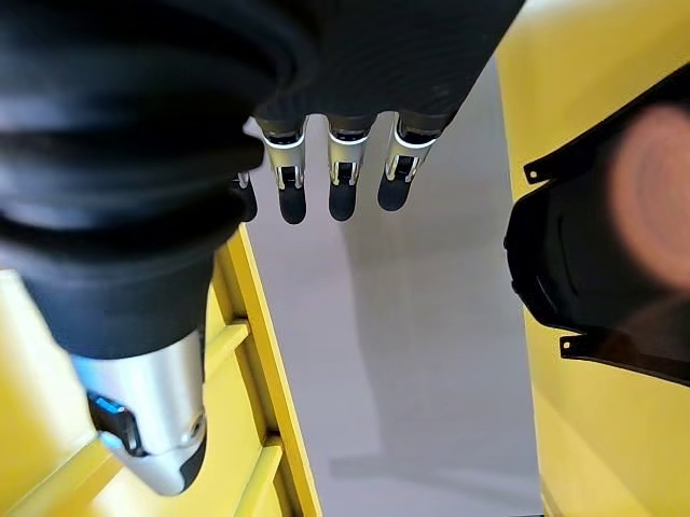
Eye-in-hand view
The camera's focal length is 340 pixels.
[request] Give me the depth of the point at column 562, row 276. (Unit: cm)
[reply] It's about 28.9 cm away.
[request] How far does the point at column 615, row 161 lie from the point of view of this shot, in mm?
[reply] Its depth is about 223 mm.
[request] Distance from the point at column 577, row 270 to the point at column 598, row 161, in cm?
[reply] Just about 8.5 cm.
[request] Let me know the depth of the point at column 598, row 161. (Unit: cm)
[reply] Somewhere near 23.5 cm.
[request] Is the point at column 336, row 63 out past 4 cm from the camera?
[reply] Yes
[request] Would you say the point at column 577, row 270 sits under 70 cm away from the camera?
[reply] Yes
